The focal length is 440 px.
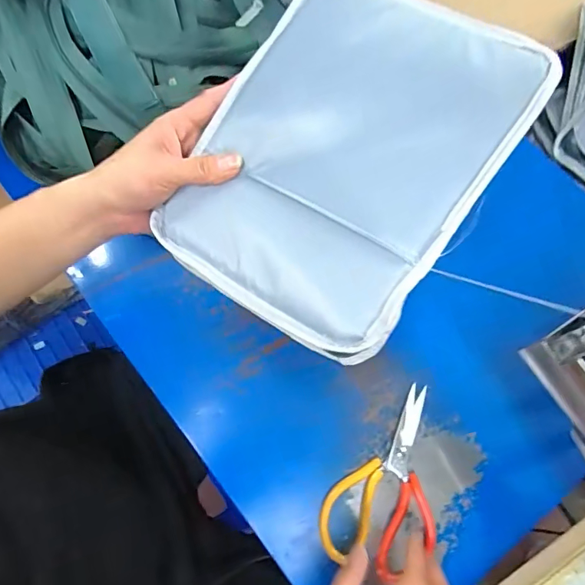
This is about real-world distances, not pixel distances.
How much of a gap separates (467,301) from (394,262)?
385 millimetres

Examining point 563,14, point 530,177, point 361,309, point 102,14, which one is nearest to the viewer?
point 361,309

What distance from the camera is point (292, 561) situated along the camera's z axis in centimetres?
43.1

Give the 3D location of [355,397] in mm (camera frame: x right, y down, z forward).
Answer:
(70, 117, 482)

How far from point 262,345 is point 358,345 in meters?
0.210

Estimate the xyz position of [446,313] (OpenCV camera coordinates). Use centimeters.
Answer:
(23.4, 3.3, 67.2)

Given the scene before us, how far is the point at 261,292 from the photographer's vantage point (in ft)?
1.149

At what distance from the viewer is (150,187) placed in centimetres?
36.2

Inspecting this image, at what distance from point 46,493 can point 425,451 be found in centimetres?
54.4

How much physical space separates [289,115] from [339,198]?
0.290 feet

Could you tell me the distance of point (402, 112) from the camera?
0.361 meters

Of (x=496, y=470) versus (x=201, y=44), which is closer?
(x=201, y=44)

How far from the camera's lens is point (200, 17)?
1.622ft

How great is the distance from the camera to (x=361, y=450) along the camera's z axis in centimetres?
46.5

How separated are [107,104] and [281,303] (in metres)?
0.285

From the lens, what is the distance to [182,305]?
0.517 meters

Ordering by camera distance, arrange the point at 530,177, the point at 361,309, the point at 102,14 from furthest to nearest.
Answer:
the point at 530,177 > the point at 102,14 > the point at 361,309

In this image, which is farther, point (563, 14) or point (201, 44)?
point (563, 14)

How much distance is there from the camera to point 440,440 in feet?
2.237

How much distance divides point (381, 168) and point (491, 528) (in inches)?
21.22

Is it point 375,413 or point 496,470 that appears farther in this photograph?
point 496,470

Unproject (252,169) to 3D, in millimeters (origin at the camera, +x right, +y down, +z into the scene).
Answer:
(-34, -102, 378)

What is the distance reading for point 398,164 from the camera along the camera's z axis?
351mm
